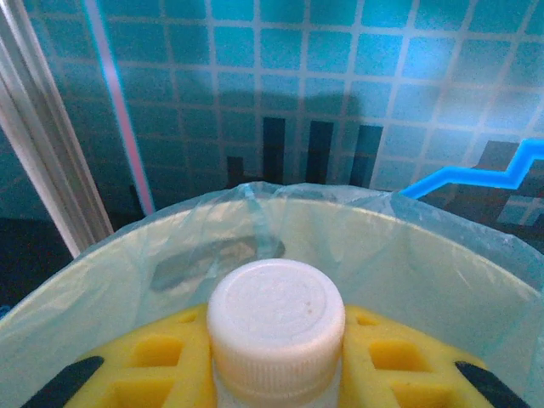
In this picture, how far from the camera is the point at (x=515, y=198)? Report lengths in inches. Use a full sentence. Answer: The point at (x=515, y=198) has a depth from the camera of 12.1 inches.
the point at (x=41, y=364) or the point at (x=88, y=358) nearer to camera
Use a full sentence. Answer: Of the point at (x=41, y=364) and the point at (x=88, y=358), the camera is closer to the point at (x=88, y=358).
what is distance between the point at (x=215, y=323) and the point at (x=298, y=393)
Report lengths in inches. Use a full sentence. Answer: The real-world distance between the point at (x=215, y=323) and the point at (x=298, y=393) is approximately 0.9 inches.
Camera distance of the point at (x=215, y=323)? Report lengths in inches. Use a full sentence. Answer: Measured from the camera, the point at (x=215, y=323) is 2.8 inches away.
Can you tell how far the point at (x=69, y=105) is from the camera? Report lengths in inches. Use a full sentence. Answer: The point at (x=69, y=105) is at a depth of 12.6 inches.
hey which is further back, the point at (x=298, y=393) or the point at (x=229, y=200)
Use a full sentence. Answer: In terms of distance to the camera, between the point at (x=298, y=393) and the point at (x=229, y=200) the larger belongs to the point at (x=229, y=200).
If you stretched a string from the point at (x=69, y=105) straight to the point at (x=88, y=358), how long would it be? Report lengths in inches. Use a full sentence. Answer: Measured point to point, the point at (x=69, y=105) and the point at (x=88, y=358) are 13.0 inches apart.
